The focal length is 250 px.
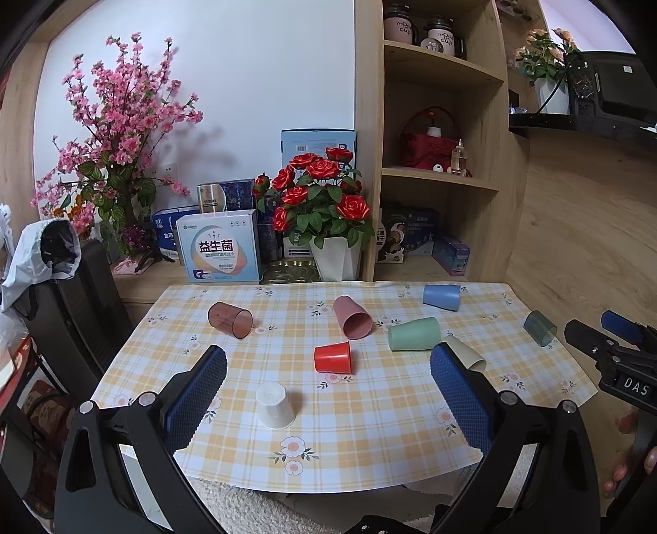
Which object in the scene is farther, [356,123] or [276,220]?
[356,123]

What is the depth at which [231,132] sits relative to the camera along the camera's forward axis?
86.0 cm

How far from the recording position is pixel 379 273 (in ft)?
2.968

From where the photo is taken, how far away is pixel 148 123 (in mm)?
576

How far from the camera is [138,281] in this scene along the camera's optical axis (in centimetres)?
82.8

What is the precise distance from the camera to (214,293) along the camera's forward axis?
0.721 meters

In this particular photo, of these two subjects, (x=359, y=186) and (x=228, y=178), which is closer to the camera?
(x=359, y=186)

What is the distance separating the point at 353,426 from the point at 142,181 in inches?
44.25

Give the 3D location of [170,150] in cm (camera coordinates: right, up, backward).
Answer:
(-69.0, 54.1, -86.1)

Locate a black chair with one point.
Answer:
(78, 312)

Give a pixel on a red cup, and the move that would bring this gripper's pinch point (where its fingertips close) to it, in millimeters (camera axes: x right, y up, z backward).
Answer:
(334, 357), offset (13, -120, -314)

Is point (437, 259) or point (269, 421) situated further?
point (437, 259)

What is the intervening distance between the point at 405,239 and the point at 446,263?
197 millimetres

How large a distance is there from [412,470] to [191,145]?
1244mm

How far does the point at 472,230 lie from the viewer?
0.822 m

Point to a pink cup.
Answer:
(352, 317)

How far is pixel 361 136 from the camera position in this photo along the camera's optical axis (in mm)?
750

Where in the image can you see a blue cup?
(442,297)

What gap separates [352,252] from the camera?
731 millimetres

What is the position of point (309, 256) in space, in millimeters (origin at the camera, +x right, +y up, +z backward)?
(-70, 67, -1009)

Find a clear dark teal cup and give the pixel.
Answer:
(540, 327)

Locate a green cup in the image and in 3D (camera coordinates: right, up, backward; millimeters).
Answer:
(414,334), at (182, -127, -496)

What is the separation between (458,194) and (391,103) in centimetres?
45.3
